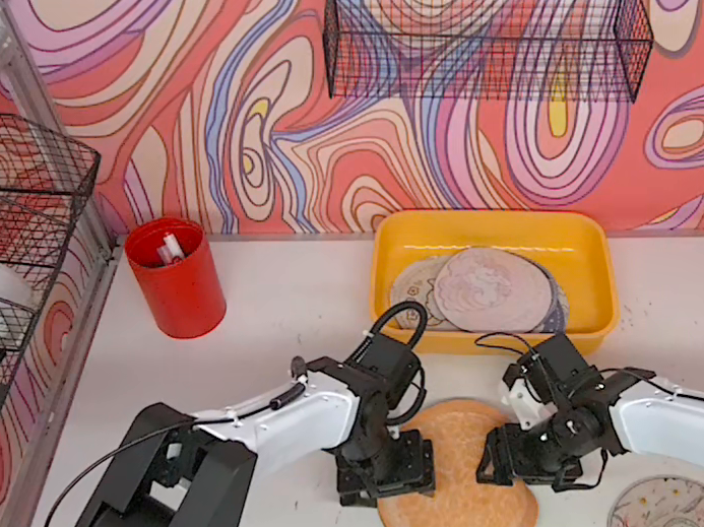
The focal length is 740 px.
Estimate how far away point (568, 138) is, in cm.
113.6
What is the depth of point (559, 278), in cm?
116.9
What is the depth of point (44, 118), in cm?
104.8
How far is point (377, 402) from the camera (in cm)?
71.7
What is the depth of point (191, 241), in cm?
104.5
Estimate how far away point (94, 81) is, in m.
1.037
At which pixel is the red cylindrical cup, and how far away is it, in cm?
(175, 262), 101.7 cm
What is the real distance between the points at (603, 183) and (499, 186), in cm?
16.7
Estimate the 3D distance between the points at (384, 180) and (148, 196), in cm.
38.4
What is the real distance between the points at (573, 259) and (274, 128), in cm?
50.4
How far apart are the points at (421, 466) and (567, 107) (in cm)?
58.2
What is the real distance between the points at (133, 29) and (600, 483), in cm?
82.3
